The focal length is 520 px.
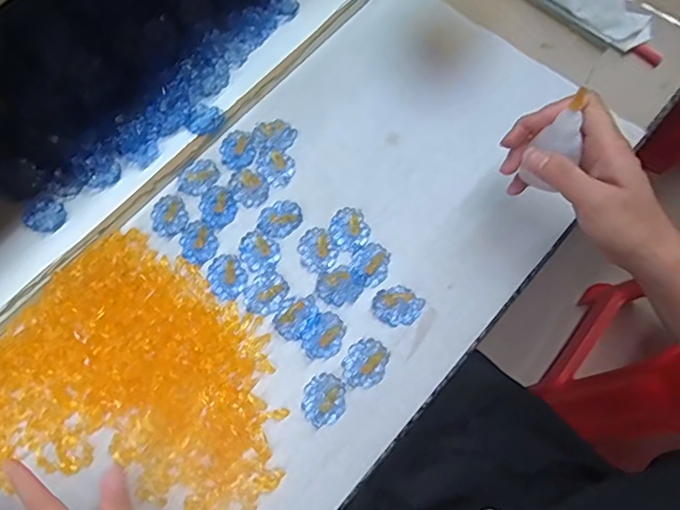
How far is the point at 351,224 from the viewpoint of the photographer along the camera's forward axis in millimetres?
428

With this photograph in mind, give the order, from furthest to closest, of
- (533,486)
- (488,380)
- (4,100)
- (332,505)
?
1. (488,380)
2. (533,486)
3. (4,100)
4. (332,505)

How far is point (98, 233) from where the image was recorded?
0.409 meters

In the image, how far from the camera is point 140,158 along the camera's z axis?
16.69 inches

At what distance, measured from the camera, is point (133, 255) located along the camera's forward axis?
0.408 meters

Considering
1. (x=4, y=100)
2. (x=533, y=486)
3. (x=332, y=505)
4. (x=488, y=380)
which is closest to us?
(x=332, y=505)

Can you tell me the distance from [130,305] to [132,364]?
4.6 centimetres

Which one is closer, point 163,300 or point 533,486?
point 163,300

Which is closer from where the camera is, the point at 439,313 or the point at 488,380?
the point at 439,313

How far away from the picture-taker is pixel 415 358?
0.394m

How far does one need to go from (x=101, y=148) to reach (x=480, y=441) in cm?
41.6

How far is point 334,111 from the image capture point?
0.470 meters

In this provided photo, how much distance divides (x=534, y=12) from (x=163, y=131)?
0.367m

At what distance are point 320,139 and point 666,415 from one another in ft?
1.936

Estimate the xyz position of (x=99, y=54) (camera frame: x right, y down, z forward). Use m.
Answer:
(-0.200, -0.167, 0.419)

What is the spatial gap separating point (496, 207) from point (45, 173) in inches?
14.50

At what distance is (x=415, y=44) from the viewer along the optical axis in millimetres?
484

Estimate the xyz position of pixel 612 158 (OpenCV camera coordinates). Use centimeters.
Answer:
(16.8, -5.9, 34.5)

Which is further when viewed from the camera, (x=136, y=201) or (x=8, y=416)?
(x=136, y=201)

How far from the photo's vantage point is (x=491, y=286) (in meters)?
0.419

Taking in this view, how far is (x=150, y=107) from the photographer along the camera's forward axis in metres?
0.428

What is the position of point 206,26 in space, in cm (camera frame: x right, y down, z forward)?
(-11.7, -20.0, 45.2)

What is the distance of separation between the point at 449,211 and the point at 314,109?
0.490 feet
